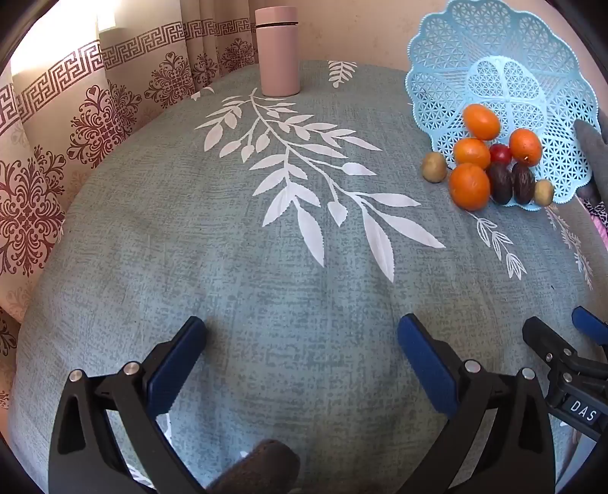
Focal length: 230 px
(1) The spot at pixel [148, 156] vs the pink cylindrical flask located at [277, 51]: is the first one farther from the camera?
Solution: No
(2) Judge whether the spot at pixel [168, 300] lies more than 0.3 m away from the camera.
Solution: No
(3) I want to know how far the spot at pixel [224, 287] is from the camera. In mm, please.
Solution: Around 124 mm
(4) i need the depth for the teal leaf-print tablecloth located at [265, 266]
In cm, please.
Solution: Around 13.4 cm
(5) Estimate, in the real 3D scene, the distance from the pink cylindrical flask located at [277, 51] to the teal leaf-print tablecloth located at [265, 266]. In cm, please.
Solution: Around 33.2 cm
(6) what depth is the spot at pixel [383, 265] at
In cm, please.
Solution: Around 13.4 cm
